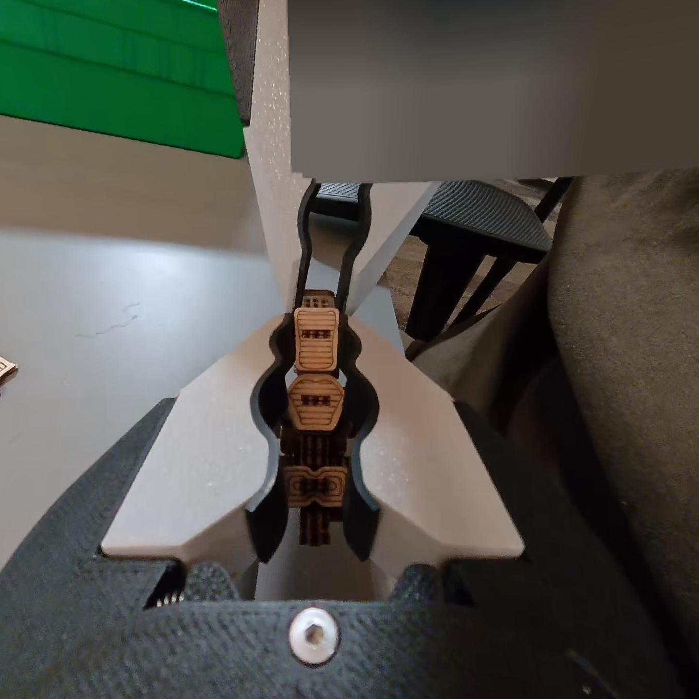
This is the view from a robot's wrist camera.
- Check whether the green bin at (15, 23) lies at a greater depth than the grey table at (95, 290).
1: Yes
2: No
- 1
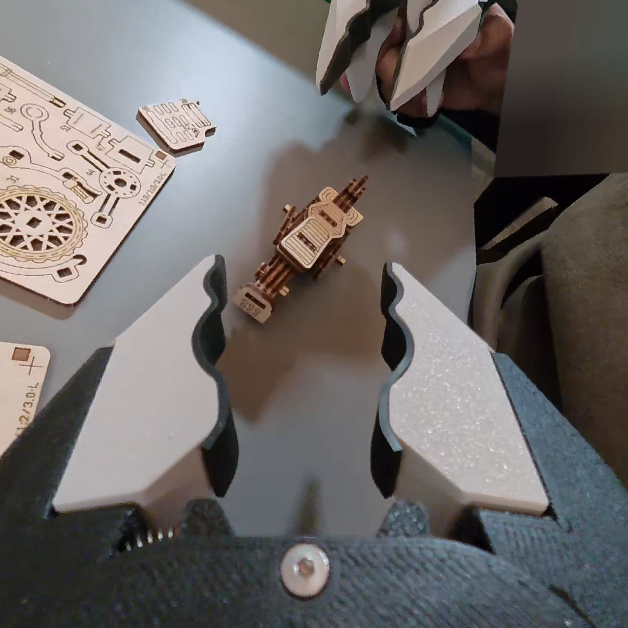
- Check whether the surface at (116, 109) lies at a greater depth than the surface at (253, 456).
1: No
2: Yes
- 2
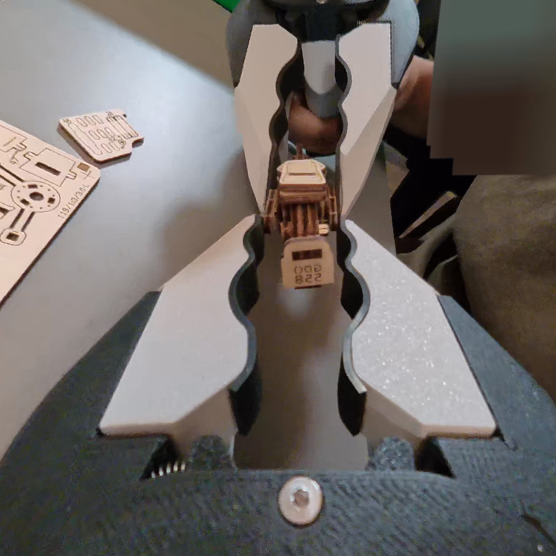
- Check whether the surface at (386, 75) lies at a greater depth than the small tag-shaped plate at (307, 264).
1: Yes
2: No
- 1
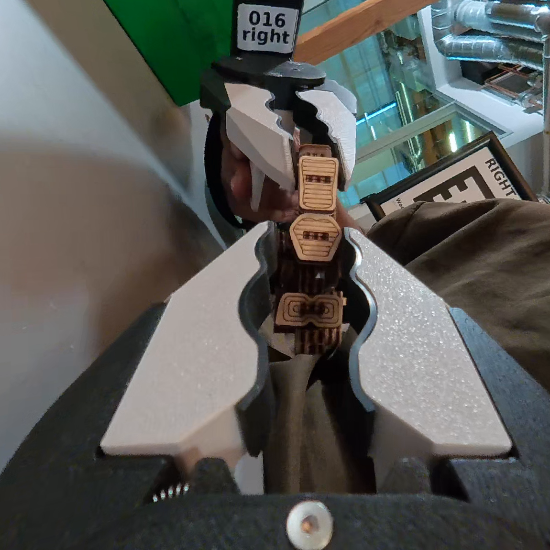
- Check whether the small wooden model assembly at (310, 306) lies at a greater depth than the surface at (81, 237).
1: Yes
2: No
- 2
